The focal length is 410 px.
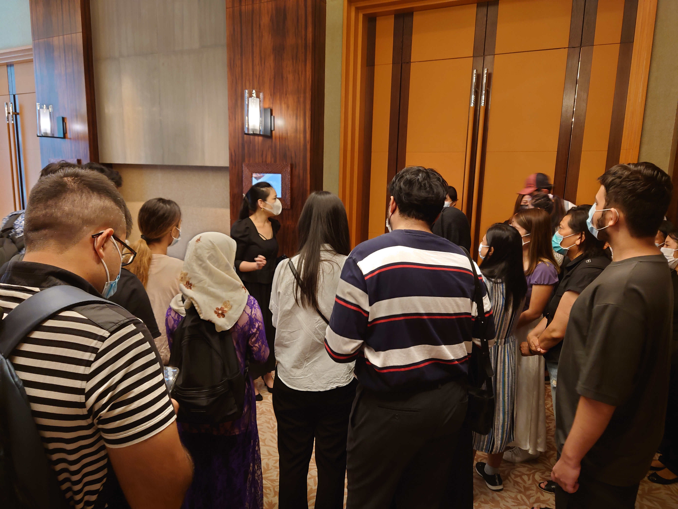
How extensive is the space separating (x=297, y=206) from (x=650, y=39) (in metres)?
3.39

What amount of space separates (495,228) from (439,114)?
8.39 feet

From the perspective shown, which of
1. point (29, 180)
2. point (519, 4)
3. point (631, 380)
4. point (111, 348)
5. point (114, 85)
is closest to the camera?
point (111, 348)

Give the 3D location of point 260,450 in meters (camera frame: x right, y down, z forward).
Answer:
(-0.44, 1.10, 2.29)

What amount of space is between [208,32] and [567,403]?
17.0 ft

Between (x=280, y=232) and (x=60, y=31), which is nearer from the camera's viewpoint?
(x=280, y=232)

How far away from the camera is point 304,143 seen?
433 cm

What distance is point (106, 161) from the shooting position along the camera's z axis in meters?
5.78

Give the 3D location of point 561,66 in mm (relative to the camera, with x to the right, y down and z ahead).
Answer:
(2049, -1732, 3773)

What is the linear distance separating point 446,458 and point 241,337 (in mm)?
942

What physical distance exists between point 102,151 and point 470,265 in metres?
5.91

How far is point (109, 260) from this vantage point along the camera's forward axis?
1.04 meters

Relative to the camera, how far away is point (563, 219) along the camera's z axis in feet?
7.98

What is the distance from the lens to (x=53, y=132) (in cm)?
572

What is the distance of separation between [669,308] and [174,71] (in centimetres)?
551

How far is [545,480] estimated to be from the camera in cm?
255

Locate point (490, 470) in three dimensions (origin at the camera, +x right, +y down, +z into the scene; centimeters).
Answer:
(93, 132, 250)

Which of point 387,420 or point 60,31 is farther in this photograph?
point 60,31

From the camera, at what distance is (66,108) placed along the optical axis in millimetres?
5684

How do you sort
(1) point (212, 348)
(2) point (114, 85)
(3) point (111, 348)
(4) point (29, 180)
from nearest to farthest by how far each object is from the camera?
1. (3) point (111, 348)
2. (1) point (212, 348)
3. (2) point (114, 85)
4. (4) point (29, 180)

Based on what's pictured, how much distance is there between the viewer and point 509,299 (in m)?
2.12

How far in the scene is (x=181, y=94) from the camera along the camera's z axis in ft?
16.9

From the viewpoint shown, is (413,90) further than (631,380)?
Yes
